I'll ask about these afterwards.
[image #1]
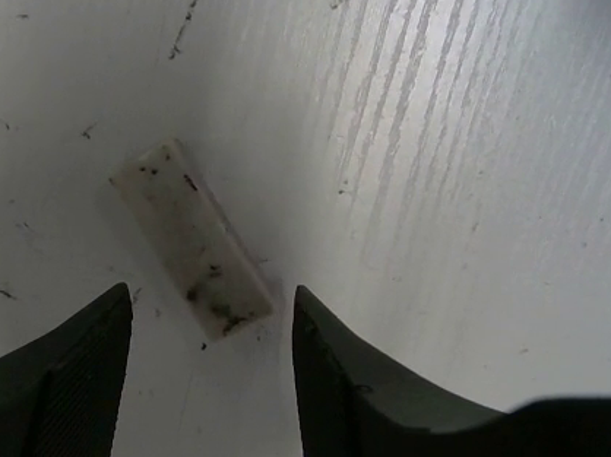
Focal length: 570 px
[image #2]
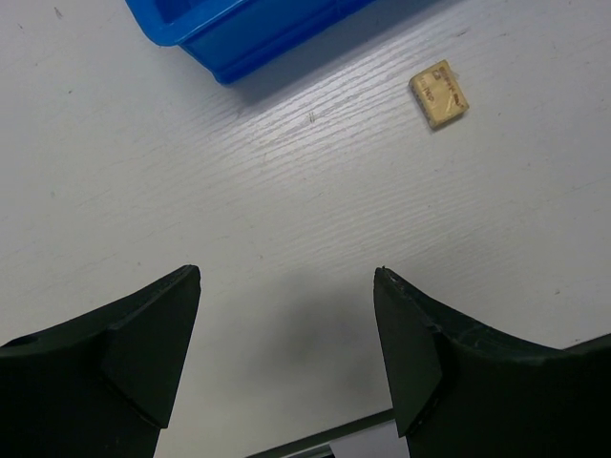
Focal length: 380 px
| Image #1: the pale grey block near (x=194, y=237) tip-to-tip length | 2 in. |
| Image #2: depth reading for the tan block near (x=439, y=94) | 9 in. |
